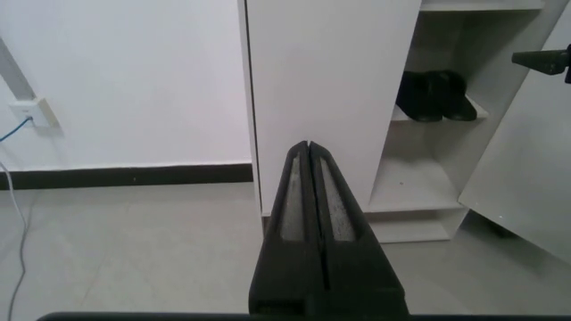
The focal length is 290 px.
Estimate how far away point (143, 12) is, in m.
0.53
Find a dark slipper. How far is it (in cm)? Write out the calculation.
Pixel: (415, 102)
Endpoints: (399, 105), (428, 93)
Apparent size = sqrt((428 - 399)**2 + (105 - 93)**2) = 31 px
Physical size ~ 5.8 cm
Distance = focal length * physical size / apparent size = 290 * 5.8 / 31 = 54.3 cm
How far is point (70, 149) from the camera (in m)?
0.69
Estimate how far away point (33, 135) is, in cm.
66.6
